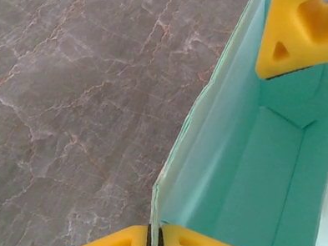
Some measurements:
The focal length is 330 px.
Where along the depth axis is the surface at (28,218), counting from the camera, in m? 0.180
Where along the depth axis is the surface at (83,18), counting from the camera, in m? 0.250
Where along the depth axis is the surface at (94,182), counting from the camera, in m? 0.199
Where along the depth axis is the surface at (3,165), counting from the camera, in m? 0.188
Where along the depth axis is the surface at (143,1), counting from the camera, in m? 0.276
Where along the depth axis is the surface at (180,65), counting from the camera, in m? 0.257
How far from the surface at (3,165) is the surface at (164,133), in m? 0.104
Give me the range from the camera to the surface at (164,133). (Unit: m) 0.227
